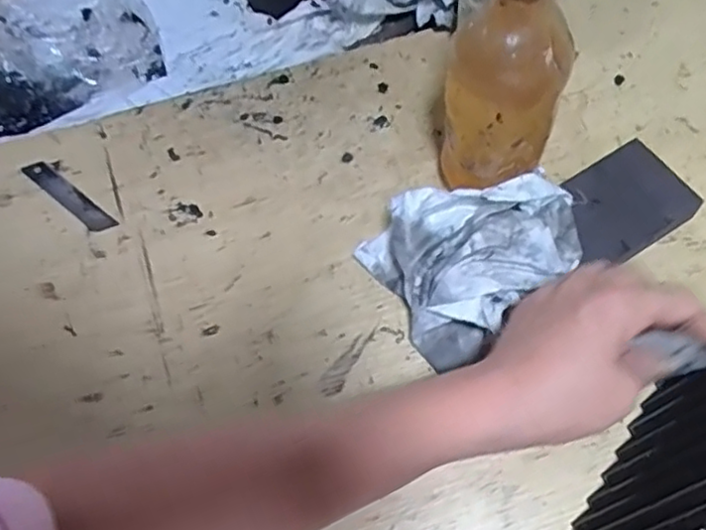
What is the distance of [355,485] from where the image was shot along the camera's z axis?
315 mm

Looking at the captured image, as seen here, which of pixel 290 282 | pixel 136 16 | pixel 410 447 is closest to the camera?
pixel 410 447

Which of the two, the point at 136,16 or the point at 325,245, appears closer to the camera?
the point at 325,245

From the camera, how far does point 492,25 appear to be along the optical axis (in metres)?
0.35

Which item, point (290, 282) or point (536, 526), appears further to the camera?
point (290, 282)

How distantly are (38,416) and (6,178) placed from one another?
20.8 centimetres

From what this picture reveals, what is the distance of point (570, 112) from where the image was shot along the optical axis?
1.733ft

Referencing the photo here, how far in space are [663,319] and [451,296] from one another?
0.410ft

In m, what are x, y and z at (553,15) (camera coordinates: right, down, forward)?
(0.109, -0.136, 0.354)

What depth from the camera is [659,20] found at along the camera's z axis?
0.56 m

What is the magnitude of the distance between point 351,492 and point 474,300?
13.9 cm

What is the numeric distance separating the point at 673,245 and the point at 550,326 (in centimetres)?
19.7

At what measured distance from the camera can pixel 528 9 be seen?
13.43 inches

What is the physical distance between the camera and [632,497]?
1.164 ft

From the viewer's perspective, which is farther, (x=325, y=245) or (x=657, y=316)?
(x=325, y=245)

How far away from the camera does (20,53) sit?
62.6cm

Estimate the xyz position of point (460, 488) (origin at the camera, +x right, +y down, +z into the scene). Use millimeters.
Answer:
(67, 139, 408)

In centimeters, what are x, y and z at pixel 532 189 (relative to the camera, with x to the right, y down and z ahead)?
(11.9, -5.0, 43.0)

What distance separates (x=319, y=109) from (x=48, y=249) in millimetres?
237

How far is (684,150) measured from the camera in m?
0.50

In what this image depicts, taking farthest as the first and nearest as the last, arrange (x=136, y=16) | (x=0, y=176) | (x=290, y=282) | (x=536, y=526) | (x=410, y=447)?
(x=136, y=16) → (x=0, y=176) → (x=290, y=282) → (x=536, y=526) → (x=410, y=447)

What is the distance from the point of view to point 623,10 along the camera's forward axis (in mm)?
568

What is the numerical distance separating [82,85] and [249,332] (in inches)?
11.21
